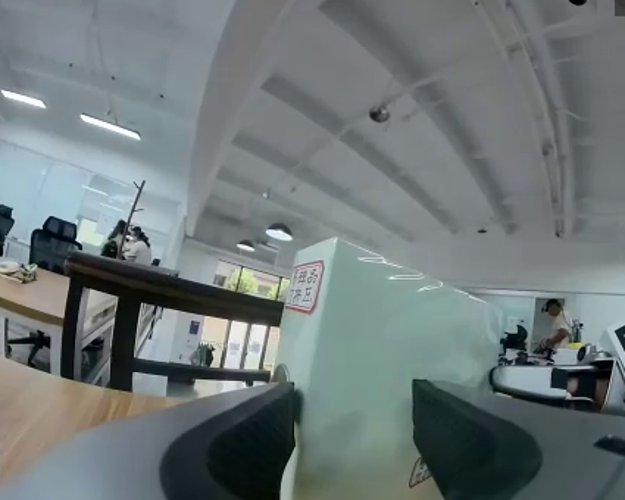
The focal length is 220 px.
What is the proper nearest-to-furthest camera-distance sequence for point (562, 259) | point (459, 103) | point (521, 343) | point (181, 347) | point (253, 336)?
point (521, 343)
point (459, 103)
point (562, 259)
point (181, 347)
point (253, 336)

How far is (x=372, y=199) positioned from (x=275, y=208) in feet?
9.126

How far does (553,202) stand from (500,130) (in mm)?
1854

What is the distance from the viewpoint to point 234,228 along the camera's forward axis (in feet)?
26.678

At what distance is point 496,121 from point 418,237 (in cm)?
475.2

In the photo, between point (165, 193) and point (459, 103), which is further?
point (165, 193)

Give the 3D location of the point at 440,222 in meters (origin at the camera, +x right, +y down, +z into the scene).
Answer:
(3.246, -0.762, 5.129)

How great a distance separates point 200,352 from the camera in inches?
277.17

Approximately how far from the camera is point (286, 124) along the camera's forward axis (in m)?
3.726

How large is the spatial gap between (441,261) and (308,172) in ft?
14.655

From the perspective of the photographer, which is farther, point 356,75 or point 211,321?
point 211,321

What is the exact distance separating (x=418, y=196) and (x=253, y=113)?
3667 millimetres

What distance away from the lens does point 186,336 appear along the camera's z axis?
6953mm

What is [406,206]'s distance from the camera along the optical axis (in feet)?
17.106

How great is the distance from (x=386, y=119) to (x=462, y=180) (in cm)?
267.5

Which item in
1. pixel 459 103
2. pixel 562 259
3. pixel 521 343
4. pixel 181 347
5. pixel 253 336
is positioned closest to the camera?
pixel 521 343

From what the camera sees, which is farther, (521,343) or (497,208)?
(497,208)

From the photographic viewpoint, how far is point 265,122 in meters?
3.817

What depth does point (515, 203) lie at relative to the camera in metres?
3.376

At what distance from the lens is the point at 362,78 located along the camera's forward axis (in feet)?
8.234

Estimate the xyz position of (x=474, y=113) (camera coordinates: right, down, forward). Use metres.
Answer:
(2.002, -1.857, 2.224)

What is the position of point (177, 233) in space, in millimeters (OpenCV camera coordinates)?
(-2978, -405, 4728)

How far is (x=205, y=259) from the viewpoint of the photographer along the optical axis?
296.98 inches
